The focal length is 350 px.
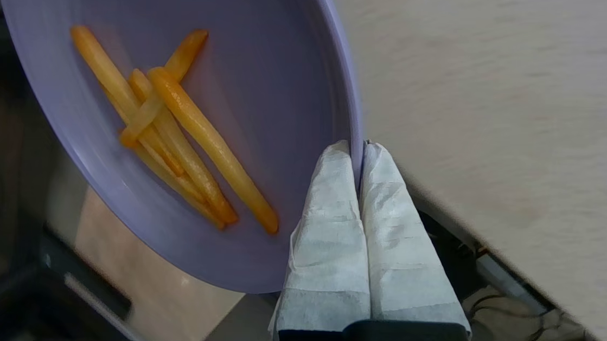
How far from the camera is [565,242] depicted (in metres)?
0.219

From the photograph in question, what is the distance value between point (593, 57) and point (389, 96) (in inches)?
4.33

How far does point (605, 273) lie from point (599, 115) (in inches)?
4.25

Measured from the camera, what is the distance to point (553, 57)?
0.183 meters

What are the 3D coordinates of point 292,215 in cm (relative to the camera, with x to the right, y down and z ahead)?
(-0.5, 2.3, 17.5)

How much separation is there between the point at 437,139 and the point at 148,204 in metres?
0.186

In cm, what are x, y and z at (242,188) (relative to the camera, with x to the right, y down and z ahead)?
(-3.0, 0.9, 17.8)

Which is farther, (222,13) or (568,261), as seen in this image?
(568,261)

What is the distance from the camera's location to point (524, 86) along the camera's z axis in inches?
7.64

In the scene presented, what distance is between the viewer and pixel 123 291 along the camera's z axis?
44.5cm

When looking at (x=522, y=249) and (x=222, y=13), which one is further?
(x=522, y=249)

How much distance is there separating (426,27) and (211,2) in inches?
4.74

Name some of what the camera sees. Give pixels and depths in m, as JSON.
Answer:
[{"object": "plate", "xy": [199, 138], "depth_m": 0.175}]

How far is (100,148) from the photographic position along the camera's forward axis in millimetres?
214

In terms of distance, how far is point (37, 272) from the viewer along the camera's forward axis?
0.467 metres

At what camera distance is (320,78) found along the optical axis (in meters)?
0.141

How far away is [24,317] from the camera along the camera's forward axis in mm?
443
